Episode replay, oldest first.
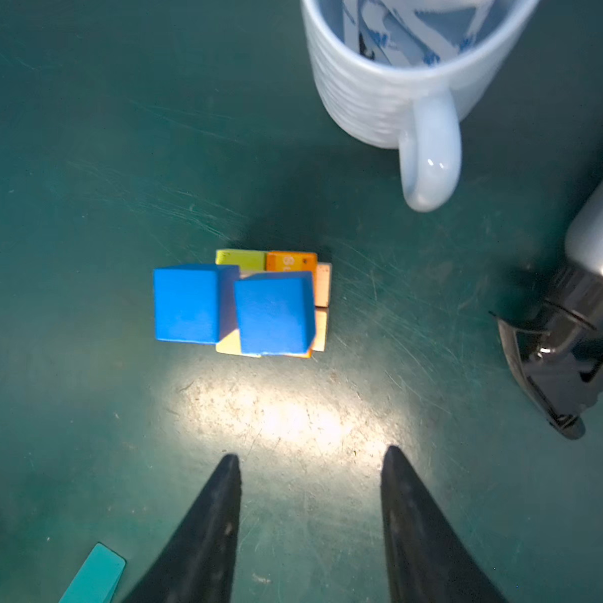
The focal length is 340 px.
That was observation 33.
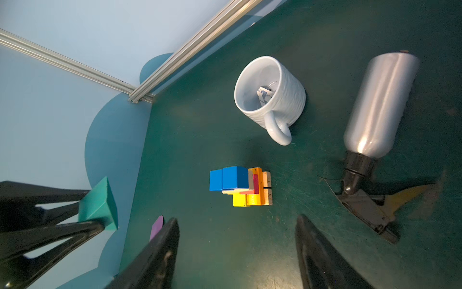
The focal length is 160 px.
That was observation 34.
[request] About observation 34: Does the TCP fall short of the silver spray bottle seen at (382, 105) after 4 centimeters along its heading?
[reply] Yes
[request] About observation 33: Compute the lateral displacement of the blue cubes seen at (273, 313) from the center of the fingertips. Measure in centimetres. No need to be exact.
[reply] 1 centimeter left
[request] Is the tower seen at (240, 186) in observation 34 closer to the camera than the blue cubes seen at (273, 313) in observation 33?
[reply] No
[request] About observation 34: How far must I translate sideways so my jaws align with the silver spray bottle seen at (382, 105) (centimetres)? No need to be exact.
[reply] 17 centimeters right
